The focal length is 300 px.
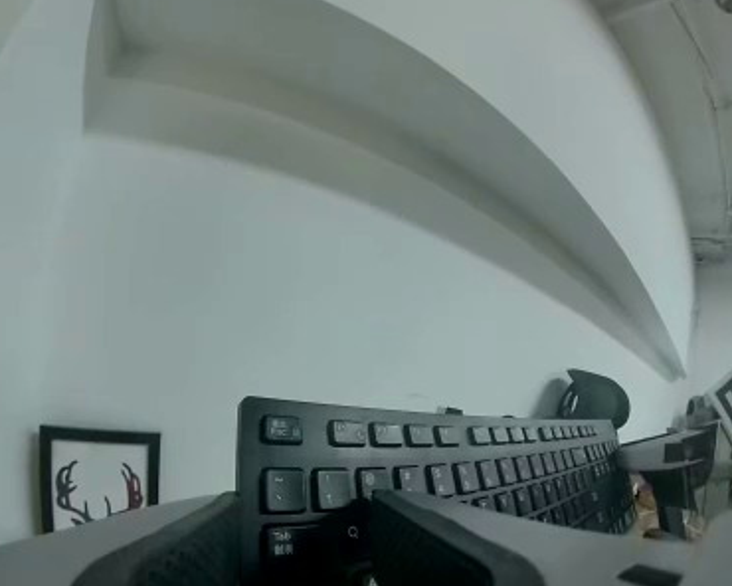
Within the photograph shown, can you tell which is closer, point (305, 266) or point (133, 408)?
point (133, 408)

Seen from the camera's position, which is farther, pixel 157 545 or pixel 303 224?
pixel 303 224

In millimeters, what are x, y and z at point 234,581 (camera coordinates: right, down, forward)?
(-36, 87, 59)

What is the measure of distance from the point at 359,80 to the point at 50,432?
0.60 m

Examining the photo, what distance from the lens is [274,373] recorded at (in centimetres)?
39.0

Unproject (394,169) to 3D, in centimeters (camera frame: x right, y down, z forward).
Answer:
(5.3, -21.4, 51.8)

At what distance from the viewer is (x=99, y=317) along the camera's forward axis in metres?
0.28

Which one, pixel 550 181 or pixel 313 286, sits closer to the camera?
pixel 313 286

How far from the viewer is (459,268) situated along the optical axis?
591 mm

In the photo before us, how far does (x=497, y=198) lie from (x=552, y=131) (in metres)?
0.18

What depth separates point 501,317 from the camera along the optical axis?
660 millimetres

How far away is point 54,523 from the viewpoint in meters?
0.17

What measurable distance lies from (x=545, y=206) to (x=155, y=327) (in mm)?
748

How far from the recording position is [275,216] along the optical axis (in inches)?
15.93

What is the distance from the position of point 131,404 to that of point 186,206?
0.27m

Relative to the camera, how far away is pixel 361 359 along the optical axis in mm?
466

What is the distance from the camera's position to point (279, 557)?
69 mm

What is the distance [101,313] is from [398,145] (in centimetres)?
51.8

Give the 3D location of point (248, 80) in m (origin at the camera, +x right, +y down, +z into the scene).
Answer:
(-0.153, -0.313, 0.373)

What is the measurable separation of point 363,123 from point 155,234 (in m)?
0.35

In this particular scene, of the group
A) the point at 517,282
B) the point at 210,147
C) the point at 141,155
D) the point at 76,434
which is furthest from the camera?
the point at 517,282

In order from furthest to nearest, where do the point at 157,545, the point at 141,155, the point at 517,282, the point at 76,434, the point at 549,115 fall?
the point at 517,282, the point at 549,115, the point at 141,155, the point at 76,434, the point at 157,545

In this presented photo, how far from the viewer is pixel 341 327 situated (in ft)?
1.48
